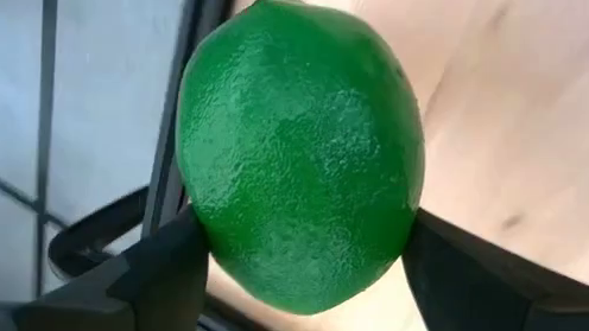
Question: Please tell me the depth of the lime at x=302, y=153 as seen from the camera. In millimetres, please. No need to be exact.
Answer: 80 mm

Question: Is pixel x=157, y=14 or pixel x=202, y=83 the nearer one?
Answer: pixel x=202, y=83

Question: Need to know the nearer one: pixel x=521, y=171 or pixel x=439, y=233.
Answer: pixel x=439, y=233

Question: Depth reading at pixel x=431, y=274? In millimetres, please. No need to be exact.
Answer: 88 mm

